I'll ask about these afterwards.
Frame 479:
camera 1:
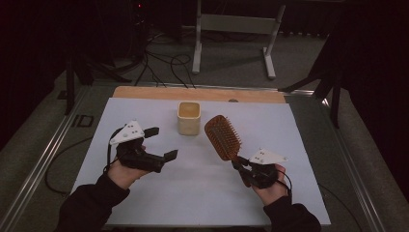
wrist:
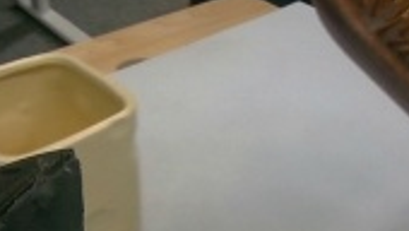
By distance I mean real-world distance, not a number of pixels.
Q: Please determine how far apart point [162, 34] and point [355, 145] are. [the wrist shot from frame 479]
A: Around 28.6 centimetres.
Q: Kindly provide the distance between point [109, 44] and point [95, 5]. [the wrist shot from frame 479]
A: Around 149.8 centimetres.
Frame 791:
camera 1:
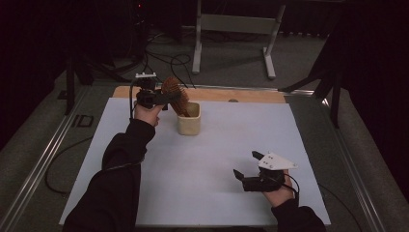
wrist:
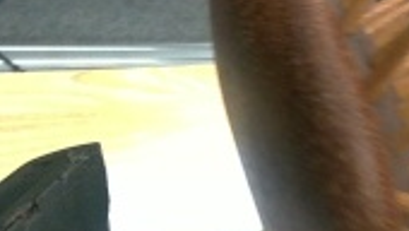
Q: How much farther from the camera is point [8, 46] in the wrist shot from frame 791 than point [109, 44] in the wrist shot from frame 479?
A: 63.4 centimetres.
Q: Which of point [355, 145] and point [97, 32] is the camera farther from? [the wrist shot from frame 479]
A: Point [97, 32].
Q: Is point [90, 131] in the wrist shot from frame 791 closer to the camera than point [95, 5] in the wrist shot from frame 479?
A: Yes.
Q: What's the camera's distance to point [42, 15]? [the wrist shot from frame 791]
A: Around 133.7 centimetres.
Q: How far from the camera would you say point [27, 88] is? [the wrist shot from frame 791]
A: Around 35.9 centimetres.
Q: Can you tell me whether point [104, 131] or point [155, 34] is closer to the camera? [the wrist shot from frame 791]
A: Point [104, 131].
